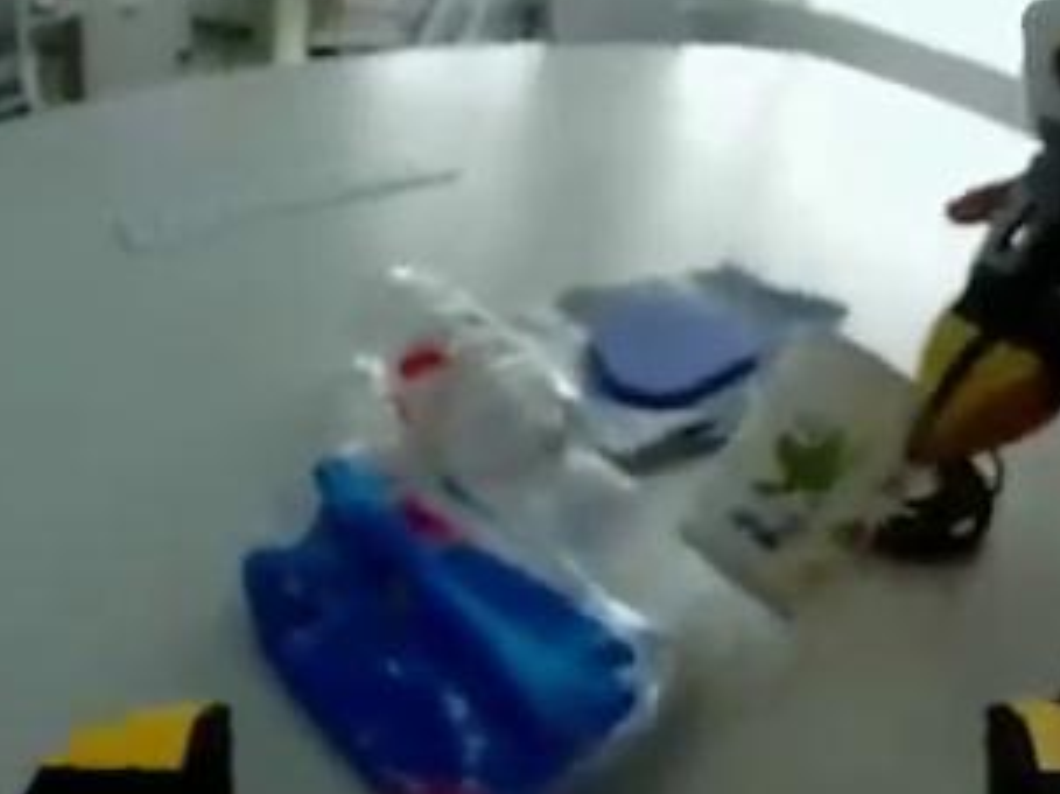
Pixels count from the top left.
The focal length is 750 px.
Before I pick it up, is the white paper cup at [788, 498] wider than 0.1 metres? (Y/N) N.
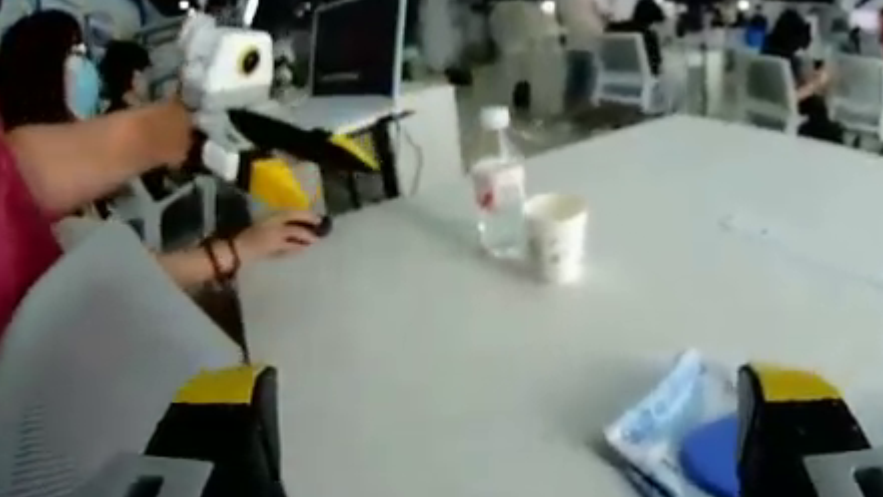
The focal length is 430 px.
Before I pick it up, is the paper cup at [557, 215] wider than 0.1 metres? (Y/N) N.
